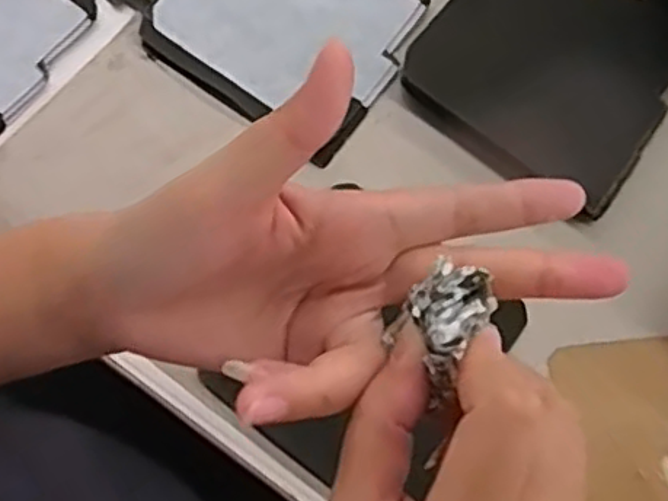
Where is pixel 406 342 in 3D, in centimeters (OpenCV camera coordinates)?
(2.3, 2.7, 24.8)

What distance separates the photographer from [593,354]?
1.389ft

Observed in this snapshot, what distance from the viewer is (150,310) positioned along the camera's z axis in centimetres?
28.2

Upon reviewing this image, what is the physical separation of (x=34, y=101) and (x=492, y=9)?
26.9 cm

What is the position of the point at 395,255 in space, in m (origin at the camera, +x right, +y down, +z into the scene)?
(0.021, 0.001, 0.269)

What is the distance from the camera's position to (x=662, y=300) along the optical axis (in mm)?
430

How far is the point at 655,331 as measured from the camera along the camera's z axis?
1.395ft

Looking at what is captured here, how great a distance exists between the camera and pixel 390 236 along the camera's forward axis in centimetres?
26.7

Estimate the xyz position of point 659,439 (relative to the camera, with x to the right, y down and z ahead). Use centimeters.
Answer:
(16.5, 9.4, 41.0)

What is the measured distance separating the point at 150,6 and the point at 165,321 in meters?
0.25

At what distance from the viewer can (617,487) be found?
1.323 ft

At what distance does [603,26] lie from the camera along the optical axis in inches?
18.39

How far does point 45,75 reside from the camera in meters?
0.46

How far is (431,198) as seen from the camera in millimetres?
264
